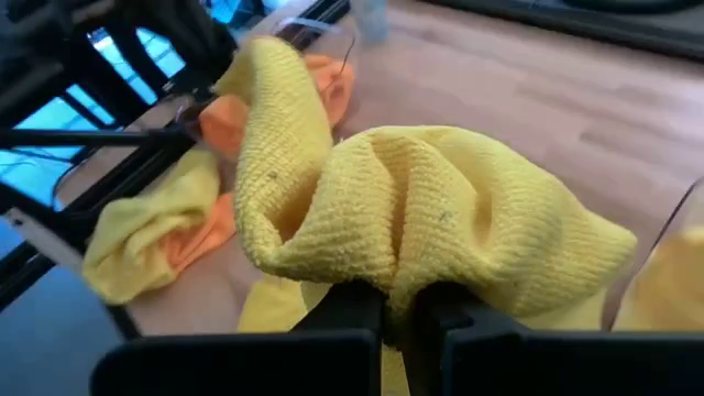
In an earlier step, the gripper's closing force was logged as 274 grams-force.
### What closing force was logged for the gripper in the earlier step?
The logged closing force was 274 grams-force.

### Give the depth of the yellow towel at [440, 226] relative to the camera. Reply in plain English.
Its depth is about 3.4 in.

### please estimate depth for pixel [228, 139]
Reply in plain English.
About 20.8 in from the camera.

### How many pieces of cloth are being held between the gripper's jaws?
One piece

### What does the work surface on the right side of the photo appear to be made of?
Wood or a wood-look material

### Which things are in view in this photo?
The photo shows yellow and orange cloths, a black gripper, a light wood-look surface and dark frame-like structures.

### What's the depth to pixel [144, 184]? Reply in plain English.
24.0 in, roughly.

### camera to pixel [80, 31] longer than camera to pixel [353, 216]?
yes

